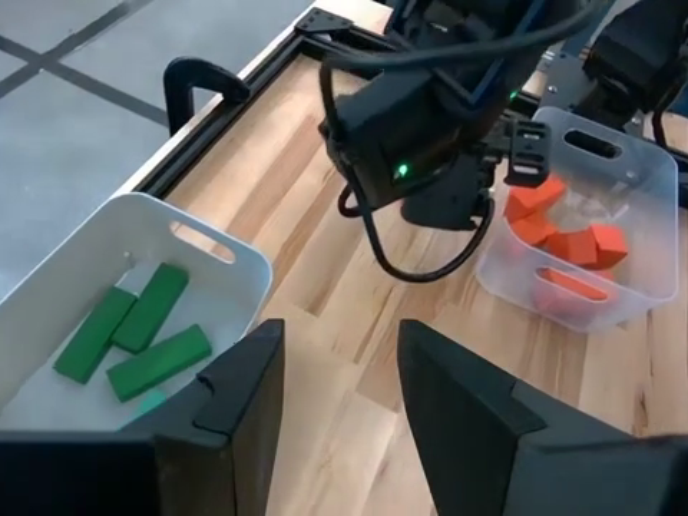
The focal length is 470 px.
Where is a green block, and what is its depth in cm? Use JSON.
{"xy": [79, 359], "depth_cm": 33.9}
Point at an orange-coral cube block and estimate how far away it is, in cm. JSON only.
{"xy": [608, 234], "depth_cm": 44.7}
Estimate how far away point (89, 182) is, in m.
1.50
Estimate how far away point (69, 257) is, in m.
0.33
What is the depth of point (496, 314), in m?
0.42
